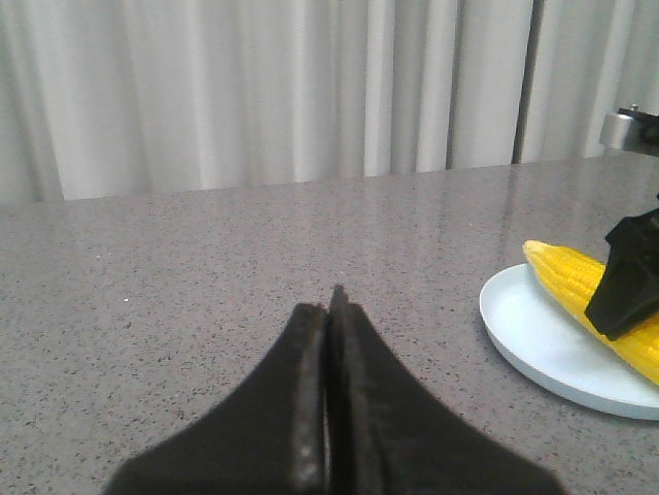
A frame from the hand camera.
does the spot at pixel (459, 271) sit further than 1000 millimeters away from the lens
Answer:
no
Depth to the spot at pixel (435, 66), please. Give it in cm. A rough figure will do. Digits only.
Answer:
73
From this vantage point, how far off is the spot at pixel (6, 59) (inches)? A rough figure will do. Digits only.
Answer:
25
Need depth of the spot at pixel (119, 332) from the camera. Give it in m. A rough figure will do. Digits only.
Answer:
0.41
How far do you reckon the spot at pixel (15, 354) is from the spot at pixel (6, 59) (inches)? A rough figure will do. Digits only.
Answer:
17
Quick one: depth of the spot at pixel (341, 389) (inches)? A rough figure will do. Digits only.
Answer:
4
